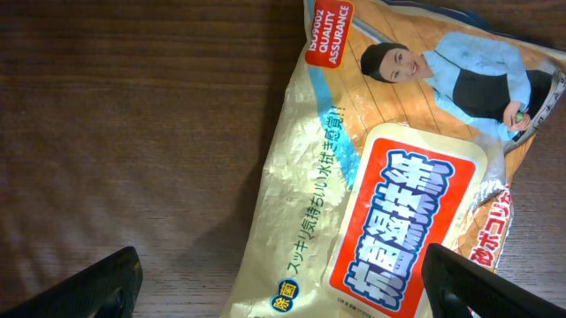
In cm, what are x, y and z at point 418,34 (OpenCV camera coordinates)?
(5.7, -5.3, 11.9)

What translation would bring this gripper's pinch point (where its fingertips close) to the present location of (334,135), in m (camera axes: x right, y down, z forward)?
(0.026, -0.045, 0.043)

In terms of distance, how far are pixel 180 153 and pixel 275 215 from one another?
2.63 inches

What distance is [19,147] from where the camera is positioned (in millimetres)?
173

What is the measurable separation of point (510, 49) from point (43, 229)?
282 mm

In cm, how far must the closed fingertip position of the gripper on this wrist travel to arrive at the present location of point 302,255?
6.3

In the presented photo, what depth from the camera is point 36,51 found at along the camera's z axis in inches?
6.17

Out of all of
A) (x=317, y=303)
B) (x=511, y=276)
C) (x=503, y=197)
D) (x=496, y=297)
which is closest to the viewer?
(x=496, y=297)

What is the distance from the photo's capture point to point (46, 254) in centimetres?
19.4

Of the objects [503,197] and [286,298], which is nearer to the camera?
[503,197]

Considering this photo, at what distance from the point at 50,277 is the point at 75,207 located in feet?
0.206

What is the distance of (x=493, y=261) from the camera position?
0.127 m

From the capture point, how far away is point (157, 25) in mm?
151

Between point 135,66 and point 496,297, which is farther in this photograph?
point 135,66

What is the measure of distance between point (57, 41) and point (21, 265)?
156mm

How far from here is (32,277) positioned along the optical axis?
0.657ft

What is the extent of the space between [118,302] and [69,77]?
0.138m

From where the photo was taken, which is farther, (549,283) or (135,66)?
(549,283)

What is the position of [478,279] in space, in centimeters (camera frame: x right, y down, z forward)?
(4.8, 2.9, 7.0)

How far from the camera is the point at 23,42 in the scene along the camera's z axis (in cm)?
15.6

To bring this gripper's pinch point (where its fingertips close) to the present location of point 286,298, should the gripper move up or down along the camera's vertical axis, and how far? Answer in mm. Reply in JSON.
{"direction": "down", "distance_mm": 40}

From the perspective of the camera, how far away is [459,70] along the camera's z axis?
0.118 meters

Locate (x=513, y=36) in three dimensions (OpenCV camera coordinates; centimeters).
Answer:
(11.7, -6.3, 14.5)

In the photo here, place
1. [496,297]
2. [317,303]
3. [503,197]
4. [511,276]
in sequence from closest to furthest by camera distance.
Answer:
[496,297] → [503,197] → [317,303] → [511,276]

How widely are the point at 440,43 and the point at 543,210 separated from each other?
0.133 metres

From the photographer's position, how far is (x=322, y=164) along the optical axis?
0.147m

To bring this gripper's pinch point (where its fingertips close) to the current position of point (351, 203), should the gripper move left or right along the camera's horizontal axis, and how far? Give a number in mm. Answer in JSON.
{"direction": "right", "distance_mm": 36}
